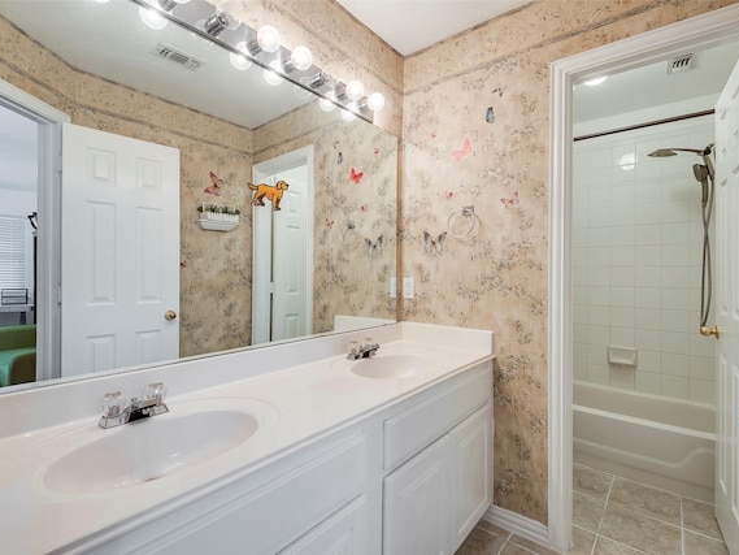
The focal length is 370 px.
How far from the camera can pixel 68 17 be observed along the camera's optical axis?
968 mm

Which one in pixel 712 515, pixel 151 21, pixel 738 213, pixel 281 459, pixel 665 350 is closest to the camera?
pixel 281 459

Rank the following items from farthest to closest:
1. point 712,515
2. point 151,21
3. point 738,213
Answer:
1. point 712,515
2. point 738,213
3. point 151,21

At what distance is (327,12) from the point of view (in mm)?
1666

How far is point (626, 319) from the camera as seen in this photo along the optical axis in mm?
2723

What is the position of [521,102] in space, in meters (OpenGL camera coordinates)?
(0.70, 0.80, -1.67)

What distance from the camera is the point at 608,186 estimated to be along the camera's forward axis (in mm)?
2795

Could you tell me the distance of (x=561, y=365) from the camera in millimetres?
1560

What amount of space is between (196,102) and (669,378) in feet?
10.7

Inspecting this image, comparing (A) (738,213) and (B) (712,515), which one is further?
(B) (712,515)

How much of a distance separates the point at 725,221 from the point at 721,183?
0.22 meters

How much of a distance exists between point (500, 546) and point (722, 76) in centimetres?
285

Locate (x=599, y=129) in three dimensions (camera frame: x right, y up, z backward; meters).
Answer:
(1.78, 1.14, -2.81)

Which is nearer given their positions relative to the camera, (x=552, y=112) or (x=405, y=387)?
(x=405, y=387)

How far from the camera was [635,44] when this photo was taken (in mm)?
1407

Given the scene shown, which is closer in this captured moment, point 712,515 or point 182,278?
point 182,278

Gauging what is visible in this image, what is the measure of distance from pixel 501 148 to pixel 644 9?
69 cm

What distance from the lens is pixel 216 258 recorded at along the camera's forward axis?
1294 mm

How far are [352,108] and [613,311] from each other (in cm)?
244

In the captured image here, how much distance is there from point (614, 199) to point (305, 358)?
8.65 ft

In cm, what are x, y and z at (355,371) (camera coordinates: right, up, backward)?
(-6, -40, -156)

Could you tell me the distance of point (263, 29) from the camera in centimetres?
132

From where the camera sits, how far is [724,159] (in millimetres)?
1598
